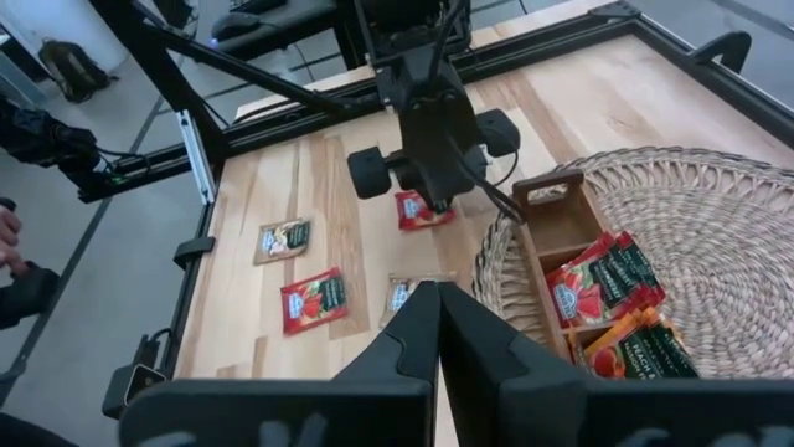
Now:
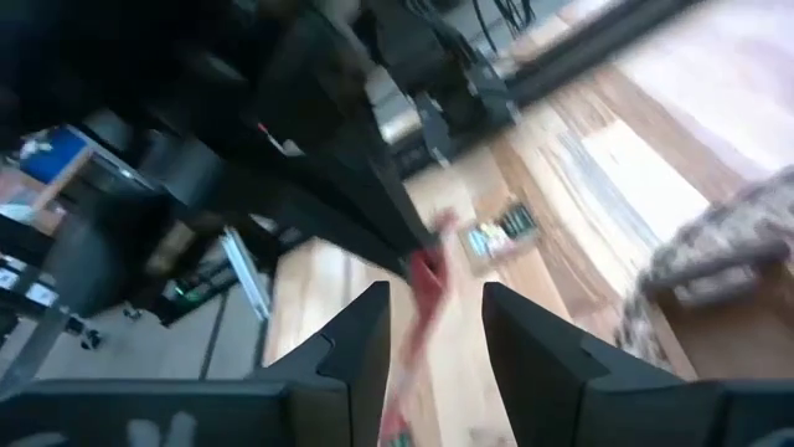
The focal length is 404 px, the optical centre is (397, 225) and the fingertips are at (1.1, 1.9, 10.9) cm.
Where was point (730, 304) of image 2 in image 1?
[551, 206]
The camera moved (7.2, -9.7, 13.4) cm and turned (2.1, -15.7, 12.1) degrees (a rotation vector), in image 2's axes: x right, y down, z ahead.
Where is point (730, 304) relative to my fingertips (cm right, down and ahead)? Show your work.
Same point in image 1: (551, 206)
Lens distortion: small
Without the rotation = (551, 206) rotated by (-2.1, 15.7, -12.1) degrees = (687, 169)
Disparity in y = 169 - 304 = -135 px
Pixels from centre = 169 - 225 = -56 px
Depth = (focal length × move down - pixels from centre × move ahead) / disparity = (404 × (-9.7) - (-56) × 13.4) / (-135) = (-3918.8 - (-750.4)) / (-135) = -3168.4 / (-135) = 23.5 cm
Right of the camera ≈ 19.6 cm
Down from the camera ≈ 4.6 cm
From the fingertips = (right, down, depth) - fingertips = (19.6, 4.6, 23.5) - (1.1, 1.9, 10.9) = (18.5, 2.7, 12.6) cm
Would the fingertips close on that exact spot? no
